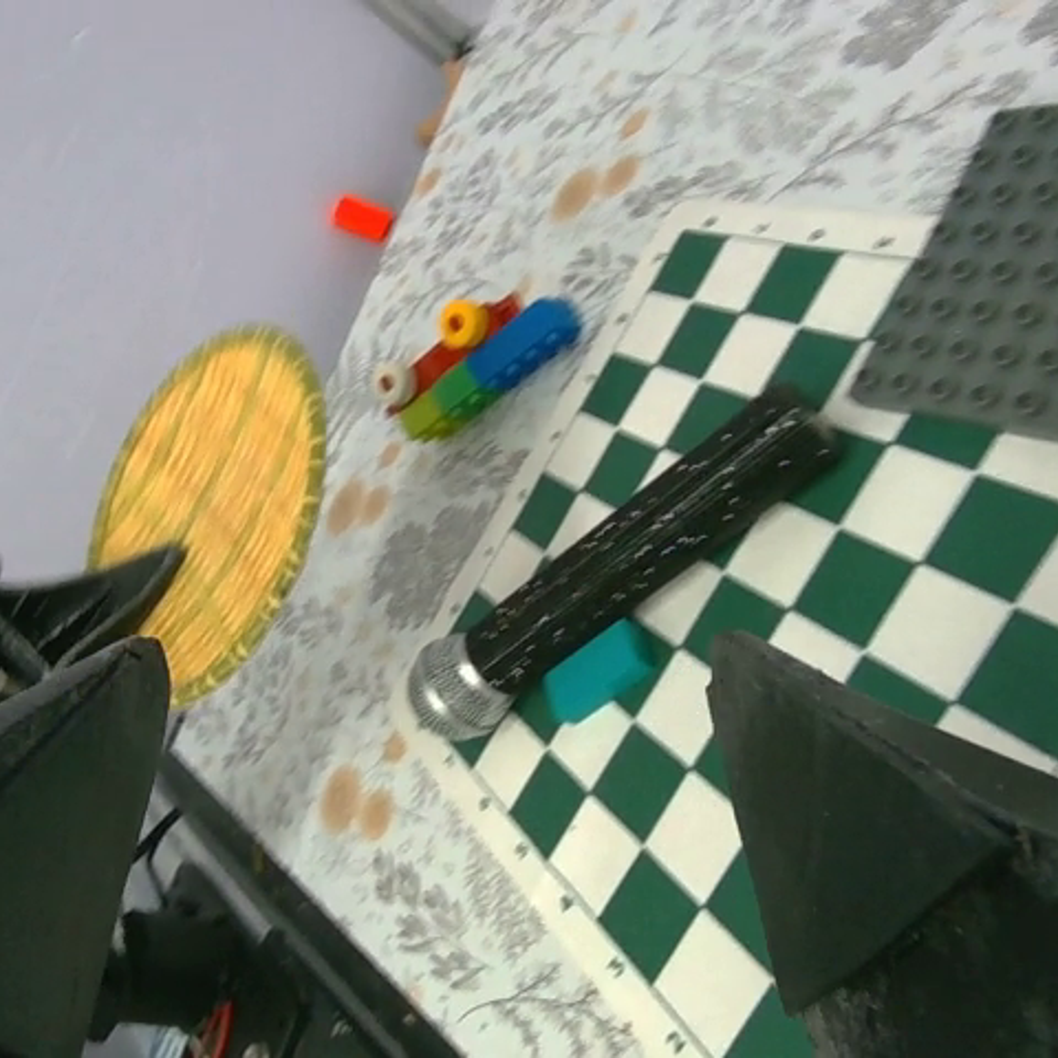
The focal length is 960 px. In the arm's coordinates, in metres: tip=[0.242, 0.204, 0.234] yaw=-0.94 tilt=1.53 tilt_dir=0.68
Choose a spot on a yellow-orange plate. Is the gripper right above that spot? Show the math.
Yellow-orange plate: at (214, 479)
Spot straight below the gripper: (1056, 905)
Offset right in the picture ≈ -0.227 m
Offset up in the picture ≈ 0.210 m
Picture right, in the arm's axes = (cos(yaw), sin(yaw)) = (cos(-0.94), sin(-0.94)) = (0.590, -0.808)
Picture up, in the arm's axes = (-sin(yaw), cos(yaw)) = (0.808, 0.590)
Move = offset right × picture right + offset up × picture up = -0.227 × (0.590, -0.808) + 0.210 × (0.808, 0.590) = (0.036, 0.307) m
New position = tip + move = (0.242, 0.204) + (0.036, 0.307) = (0.278, 0.511) m
Length of the move = √(0.036² + 0.307²) = 0.309 m
Lined up (within 0.02 m)? 0.309 ≥ 0.02, so no
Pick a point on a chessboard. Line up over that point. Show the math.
Chessboard: at (1019, 583)
Spot straight below the gripper: (1056, 905)
Offset right in the picture ≈ 0.024 m, after correcting for the viewing angle (in raw pixels, the point is left of the landing spot)
Offset up in the picture ≈ 0.096 m
Picture right, in the arm's axes = (cos(yaw), sin(yaw)) = (cos(-0.94), sin(-0.94)) = (0.590, -0.808)
Picture up, in the arm's axes = (-sin(yaw), cos(yaw)) = (0.808, 0.590)
Move = offset right × picture right + offset up × picture up = 0.024 × (0.590, -0.808) + 0.096 × (0.808, 0.590) = (0.092, 0.037) m
New position = tip + move = (0.242, 0.204) + (0.092, 0.037) = (0.334, 0.241) m
Length of the move = √(0.092² + 0.037²) = 0.099 m
Already lined up (within 0.02 m)? 0.099 ≥ 0.02, so no
